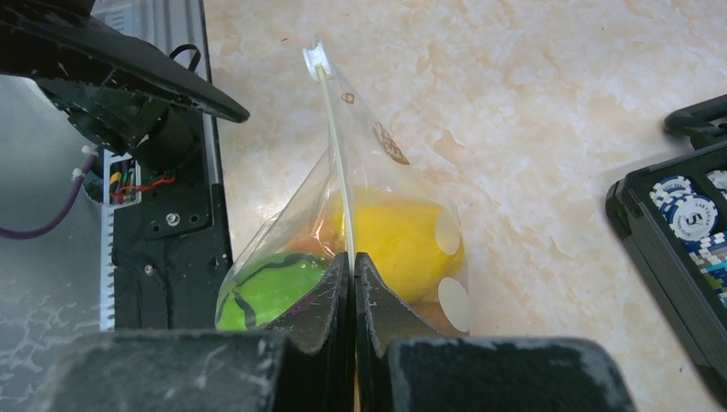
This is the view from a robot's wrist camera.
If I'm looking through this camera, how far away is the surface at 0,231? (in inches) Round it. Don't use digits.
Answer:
Fifteen inches.
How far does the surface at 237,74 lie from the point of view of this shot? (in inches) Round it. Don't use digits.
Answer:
Eighteen inches.
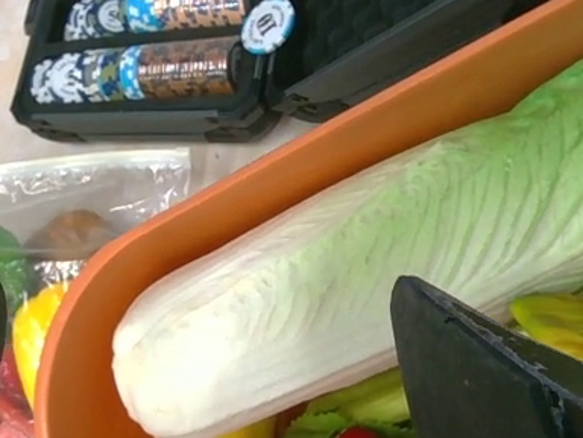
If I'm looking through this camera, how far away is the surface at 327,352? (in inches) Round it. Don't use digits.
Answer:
Ten inches.
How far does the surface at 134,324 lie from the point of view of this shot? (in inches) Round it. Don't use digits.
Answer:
Eleven inches.
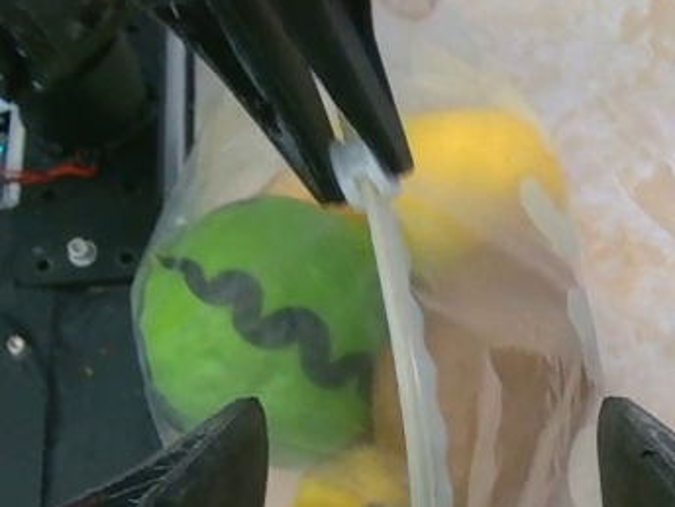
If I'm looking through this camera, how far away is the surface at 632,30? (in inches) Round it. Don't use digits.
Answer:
Nineteen inches.
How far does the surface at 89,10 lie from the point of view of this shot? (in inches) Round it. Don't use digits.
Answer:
Fourteen inches.
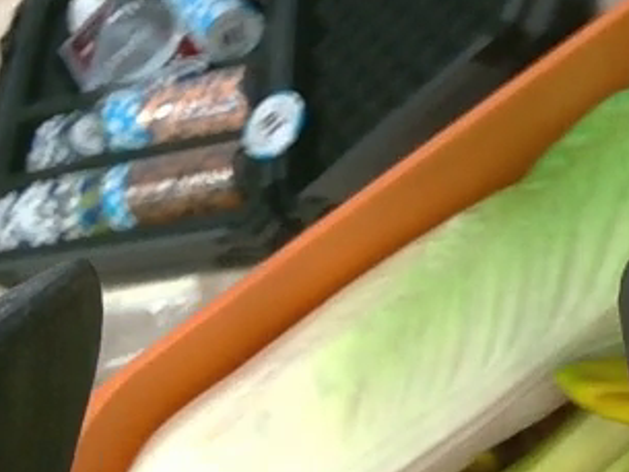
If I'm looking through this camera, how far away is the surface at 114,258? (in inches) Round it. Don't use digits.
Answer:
Twenty-one inches.
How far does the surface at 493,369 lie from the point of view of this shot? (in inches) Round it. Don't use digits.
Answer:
Twelve inches.
